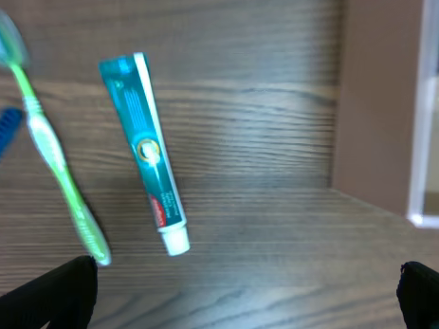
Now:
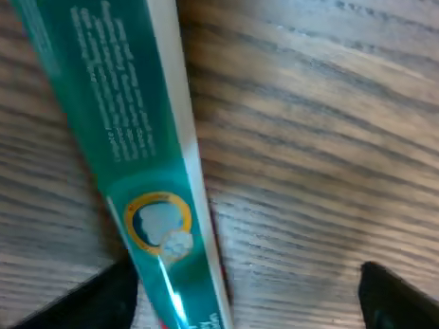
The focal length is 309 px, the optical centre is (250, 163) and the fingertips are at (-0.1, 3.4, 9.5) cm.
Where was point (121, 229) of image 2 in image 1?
[135, 152]
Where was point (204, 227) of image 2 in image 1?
[163, 153]
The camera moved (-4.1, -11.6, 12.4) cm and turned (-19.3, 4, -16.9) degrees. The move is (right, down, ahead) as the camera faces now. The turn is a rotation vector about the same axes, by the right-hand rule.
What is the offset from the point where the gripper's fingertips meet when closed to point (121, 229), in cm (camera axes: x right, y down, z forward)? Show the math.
Same point in image 1: (135, 152)
Lens distortion: small
With the camera's turn undone = (135, 152) rotated by (19.3, -4, 16.9) degrees = (123, 0)
Disparity in y = 0 - 229 = -229 px
Pixels from centre = 0 - 163 = -163 px
Depth = (focal length * move down - pixels from centre * move ahead) / disparity = (309 * (-11.6) - (-163) * 12.4) / (-229) = (-3584.4 - (-2021.2)) / (-229) = -1563.2 / (-229) = 6.8 cm
Right of the camera = (x - centre x) * depth / focal length = (121 - 250) * 6.8 / 309 = -2.8 cm
Down from the camera = (y - centre y) * depth / focal length = (229 - 163) * 6.8 / 309 = 1.5 cm
From the fingertips = (right, down, depth) - fingertips = (-2.8, 1.5, 6.8) - (-0.1, 3.4, 9.5) = (-2.7, -1.9, -2.7) cm
Would the fingertips close on that exact spot? no
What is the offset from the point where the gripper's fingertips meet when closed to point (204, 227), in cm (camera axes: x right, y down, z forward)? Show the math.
Same point in image 1: (163, 153)
Lens distortion: small
With the camera's turn undone = (163, 153) rotated by (19.3, -4, 16.9) degrees = (154, 11)
Disparity in y = 11 - 227 = -216 px
Pixels from centre = 11 - 163 = -152 px
Depth = (focal length * move down - pixels from centre * move ahead) / disparity = (309 * (-11.6) - (-152) * 12.4) / (-216) = (-3584.4 - (-1884.8)) / (-216) = -1699.6 / (-216) = 7.9 cm
Right of the camera = (x - centre x) * depth / focal length = (204 - 250) * 7.9 / 309 = -1.2 cm
Down from the camera = (y - centre y) * depth / focal length = (227 - 163) * 7.9 / 309 = 1.6 cm
From the fingertips = (right, down, depth) - fingertips = (-1.2, 1.6, 7.9) - (-0.1, 3.4, 9.5) = (-1.1, -1.8, -1.6) cm
Would the fingertips close on that exact spot? no
